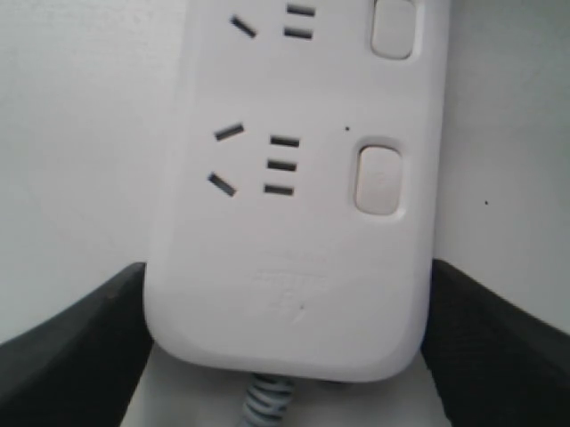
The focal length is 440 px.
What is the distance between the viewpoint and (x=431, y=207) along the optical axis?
4.41 inches

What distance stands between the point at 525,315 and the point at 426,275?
25 millimetres

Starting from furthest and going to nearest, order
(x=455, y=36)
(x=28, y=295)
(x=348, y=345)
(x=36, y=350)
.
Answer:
(x=455, y=36), (x=28, y=295), (x=348, y=345), (x=36, y=350)

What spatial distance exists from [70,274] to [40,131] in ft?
0.15

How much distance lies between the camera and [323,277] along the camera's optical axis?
10.4 cm

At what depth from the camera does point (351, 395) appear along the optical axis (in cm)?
13.6

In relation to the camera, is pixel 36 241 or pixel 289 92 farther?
pixel 36 241

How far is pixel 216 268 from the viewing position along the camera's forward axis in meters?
0.10

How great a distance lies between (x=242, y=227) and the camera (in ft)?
0.34

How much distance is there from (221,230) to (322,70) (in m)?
0.05

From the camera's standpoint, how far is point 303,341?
101 millimetres

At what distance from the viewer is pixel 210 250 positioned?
0.10 metres

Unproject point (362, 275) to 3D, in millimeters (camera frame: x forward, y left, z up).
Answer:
(105, -19, -20)

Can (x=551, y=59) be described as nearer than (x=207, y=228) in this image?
No

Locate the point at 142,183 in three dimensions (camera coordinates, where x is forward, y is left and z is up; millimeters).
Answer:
(138, 44, 3)

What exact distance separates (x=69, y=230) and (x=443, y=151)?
12.3 centimetres

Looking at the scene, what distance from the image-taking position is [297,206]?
0.349 feet

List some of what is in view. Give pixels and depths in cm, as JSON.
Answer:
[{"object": "power strip", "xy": [294, 268], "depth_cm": 10.4}]
